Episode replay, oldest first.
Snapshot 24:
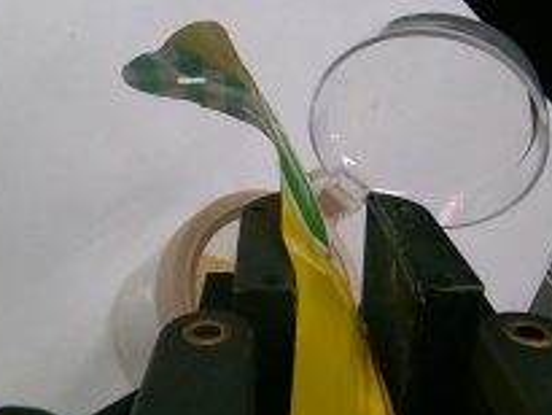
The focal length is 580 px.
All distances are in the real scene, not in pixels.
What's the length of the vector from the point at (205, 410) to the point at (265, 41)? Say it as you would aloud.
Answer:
Thirty-three centimetres.
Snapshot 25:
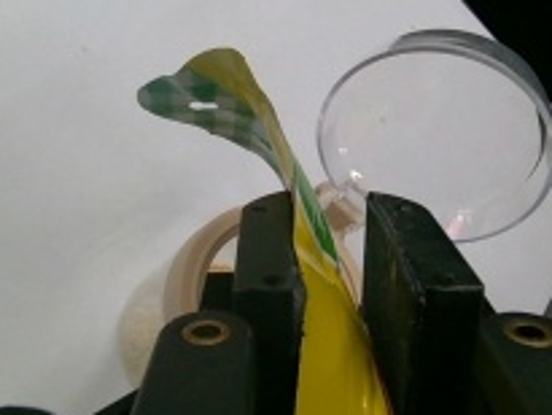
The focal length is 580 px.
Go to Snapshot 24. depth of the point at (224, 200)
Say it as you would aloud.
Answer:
Twenty-two centimetres.
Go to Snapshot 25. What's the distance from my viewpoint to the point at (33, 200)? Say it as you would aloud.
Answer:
Twenty-eight centimetres.
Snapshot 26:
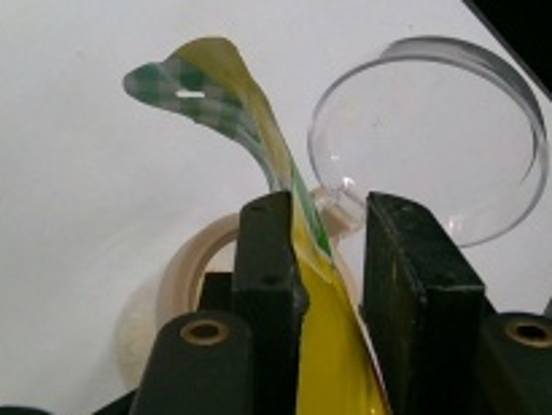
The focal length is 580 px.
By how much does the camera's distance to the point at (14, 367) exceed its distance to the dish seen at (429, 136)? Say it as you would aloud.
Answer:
Five centimetres.
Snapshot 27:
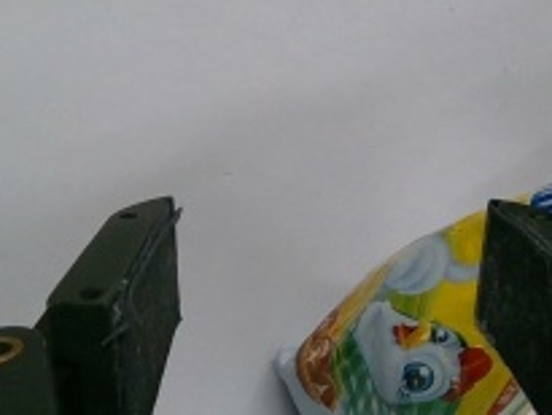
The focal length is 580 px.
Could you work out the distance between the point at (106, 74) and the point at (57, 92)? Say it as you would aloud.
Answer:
Three centimetres.
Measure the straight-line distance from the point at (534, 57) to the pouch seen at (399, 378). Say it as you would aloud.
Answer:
Thirty-three centimetres.
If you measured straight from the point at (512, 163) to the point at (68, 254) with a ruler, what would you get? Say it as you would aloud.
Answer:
Twenty-six centimetres.
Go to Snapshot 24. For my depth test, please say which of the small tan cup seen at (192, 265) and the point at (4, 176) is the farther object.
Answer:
The point at (4, 176).
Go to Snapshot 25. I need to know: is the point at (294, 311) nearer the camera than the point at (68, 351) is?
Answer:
Yes.
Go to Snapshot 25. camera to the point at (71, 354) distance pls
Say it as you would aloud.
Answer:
Twenty-six centimetres.
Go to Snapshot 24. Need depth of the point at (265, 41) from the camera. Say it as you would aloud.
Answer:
Thirty-seven centimetres.
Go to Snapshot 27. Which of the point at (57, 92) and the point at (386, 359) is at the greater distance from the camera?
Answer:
The point at (57, 92).
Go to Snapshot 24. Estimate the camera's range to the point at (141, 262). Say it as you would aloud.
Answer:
Twenty-nine centimetres.
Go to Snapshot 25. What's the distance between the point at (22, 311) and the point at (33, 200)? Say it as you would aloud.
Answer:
Five centimetres.
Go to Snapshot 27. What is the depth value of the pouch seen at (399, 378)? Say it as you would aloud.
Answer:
Seventeen centimetres.
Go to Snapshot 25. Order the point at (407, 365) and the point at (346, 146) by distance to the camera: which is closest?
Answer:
The point at (407, 365).
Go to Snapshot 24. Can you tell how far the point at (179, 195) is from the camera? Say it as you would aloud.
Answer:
Thirty-one centimetres.
